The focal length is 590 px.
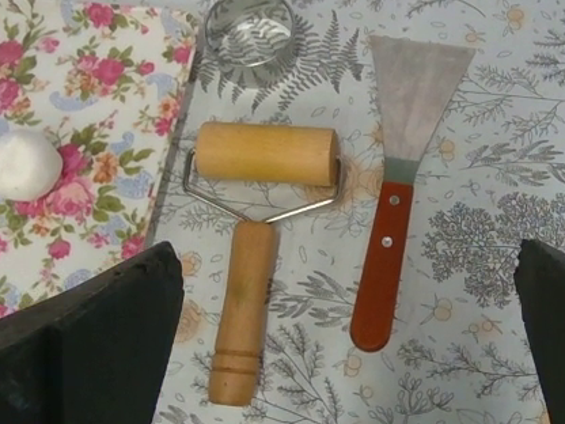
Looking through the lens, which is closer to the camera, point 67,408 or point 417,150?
point 67,408

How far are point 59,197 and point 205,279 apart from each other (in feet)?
0.424

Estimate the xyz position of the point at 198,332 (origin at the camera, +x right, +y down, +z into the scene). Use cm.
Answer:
(-5.4, 8.0, 40.7)

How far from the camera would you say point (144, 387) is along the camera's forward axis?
0.129m

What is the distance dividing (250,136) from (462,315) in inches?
7.30

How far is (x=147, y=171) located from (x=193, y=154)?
0.037 metres

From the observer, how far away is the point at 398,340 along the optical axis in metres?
0.383

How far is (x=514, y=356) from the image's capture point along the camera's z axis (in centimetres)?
36.7

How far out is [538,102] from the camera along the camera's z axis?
16.45 inches

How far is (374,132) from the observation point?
43.2 cm

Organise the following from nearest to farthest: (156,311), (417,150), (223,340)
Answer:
1. (156,311)
2. (223,340)
3. (417,150)

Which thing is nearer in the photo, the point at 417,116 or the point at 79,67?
the point at 417,116

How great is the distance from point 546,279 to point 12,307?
39.6 cm

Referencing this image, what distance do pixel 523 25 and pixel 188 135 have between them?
278 millimetres

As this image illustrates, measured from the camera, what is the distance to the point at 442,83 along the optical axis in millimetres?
433

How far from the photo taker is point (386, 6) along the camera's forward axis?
466mm

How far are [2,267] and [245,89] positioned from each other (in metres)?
0.216

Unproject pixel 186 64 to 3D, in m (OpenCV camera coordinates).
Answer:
(-0.075, -0.118, 0.473)

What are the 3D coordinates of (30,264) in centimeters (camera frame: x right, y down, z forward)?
(-17.6, 3.6, 43.9)

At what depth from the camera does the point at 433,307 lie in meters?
0.385

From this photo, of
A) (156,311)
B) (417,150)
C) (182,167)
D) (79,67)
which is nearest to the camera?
(156,311)

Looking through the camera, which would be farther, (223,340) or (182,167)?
(182,167)

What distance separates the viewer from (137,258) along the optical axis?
13.3 centimetres
